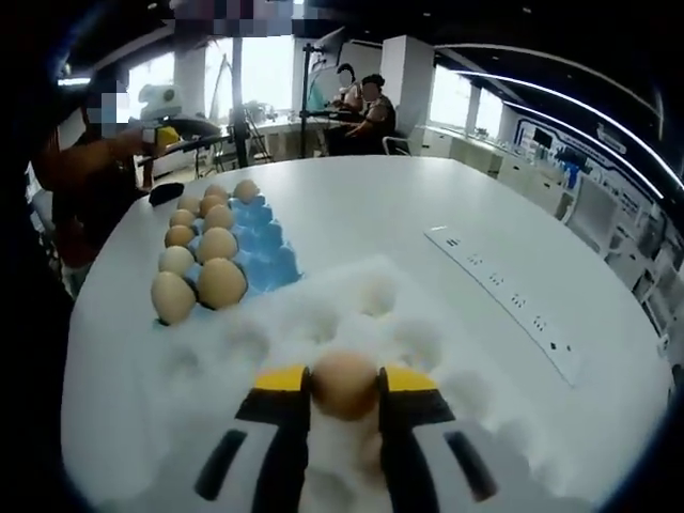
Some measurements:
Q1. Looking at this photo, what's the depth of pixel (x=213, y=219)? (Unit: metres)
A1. I'd estimate 0.211m.

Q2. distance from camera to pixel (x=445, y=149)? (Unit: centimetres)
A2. I'd estimate 250.0cm.

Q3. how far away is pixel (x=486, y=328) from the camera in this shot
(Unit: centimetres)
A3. Roughly 18.3cm.

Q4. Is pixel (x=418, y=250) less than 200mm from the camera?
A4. nope

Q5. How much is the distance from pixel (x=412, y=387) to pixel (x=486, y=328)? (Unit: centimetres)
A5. Close to 15.1cm.

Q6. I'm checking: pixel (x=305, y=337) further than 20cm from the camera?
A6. nope

